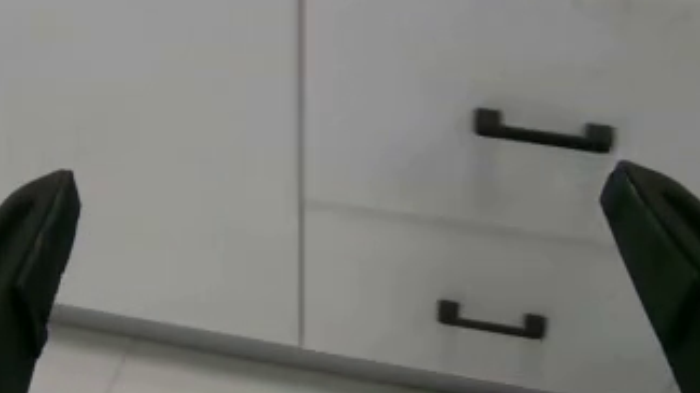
Figure out whether the spot at pixel column 158, row 262 or the spot at pixel column 539, row 238 is nearer the camera. Answer: the spot at pixel column 539, row 238
Figure out whether the spot at pixel column 286, row 383 or the spot at pixel column 590, row 366 is nearer the camera. Answer: the spot at pixel column 590, row 366
Figure out whether the spot at pixel column 372, row 309 or the spot at pixel column 575, row 124 is nearer the camera. Answer: the spot at pixel column 575, row 124
Find the distance between the spot at pixel column 595, row 316 and the camera. (in cm) Answer: 67.2 cm
